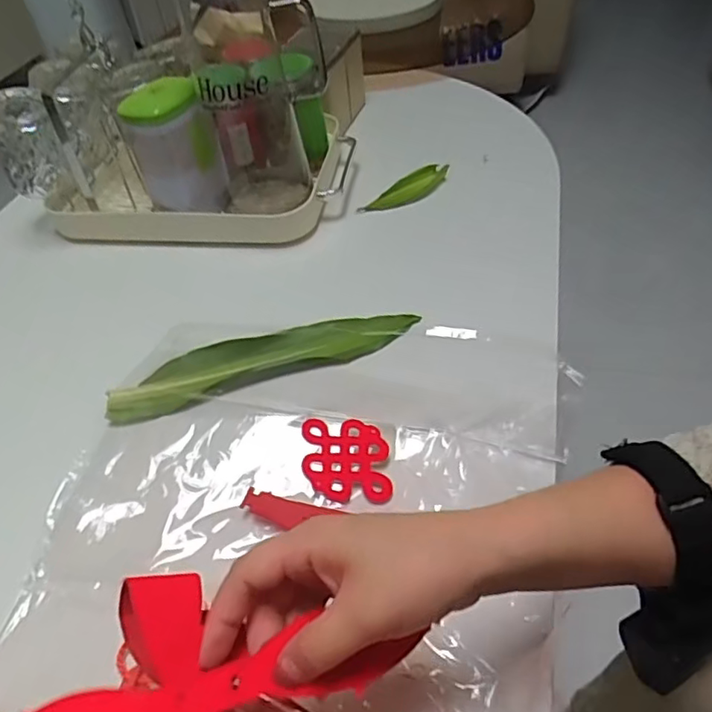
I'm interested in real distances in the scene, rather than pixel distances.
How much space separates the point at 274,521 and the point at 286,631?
15.5 centimetres

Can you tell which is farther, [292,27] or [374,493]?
[292,27]

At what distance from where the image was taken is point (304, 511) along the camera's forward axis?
418 millimetres

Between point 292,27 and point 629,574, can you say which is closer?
point 629,574

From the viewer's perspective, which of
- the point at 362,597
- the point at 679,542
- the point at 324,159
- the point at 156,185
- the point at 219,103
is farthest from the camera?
the point at 324,159

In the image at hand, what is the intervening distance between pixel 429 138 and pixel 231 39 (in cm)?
26.7

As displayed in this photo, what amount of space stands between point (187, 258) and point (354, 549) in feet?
1.744

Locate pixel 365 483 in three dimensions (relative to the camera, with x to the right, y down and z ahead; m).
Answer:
(0.007, 0.095, 0.436)

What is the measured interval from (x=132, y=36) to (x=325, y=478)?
1830mm

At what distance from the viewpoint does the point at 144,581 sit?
0.266 meters

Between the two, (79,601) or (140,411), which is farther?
(140,411)

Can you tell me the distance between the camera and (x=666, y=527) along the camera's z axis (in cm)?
26.7

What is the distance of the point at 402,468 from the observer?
44.3 centimetres

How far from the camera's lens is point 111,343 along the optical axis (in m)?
0.810

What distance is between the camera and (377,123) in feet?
2.283

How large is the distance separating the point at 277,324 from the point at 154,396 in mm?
304

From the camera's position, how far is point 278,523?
417mm

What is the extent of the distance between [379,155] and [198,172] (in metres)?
0.231

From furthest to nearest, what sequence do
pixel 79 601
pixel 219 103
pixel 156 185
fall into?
pixel 156 185
pixel 219 103
pixel 79 601

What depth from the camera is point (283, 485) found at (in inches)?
17.07

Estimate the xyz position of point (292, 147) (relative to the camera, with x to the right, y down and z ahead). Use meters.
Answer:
(-0.072, -0.236, 0.666)

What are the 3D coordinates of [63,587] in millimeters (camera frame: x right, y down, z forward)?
(-200, 158, 402)

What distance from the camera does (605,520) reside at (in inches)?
10.41
